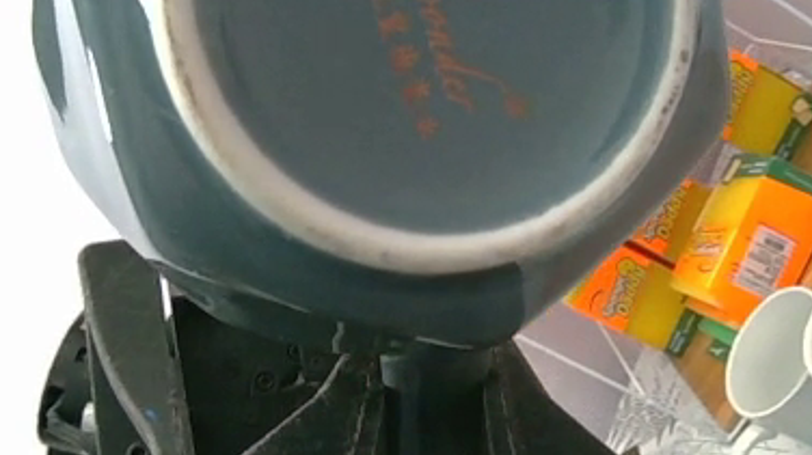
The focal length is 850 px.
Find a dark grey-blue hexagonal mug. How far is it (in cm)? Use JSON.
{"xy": [383, 42], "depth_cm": 7.0}
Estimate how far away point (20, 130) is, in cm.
81.2
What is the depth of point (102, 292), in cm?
22.9
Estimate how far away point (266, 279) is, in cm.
7.3
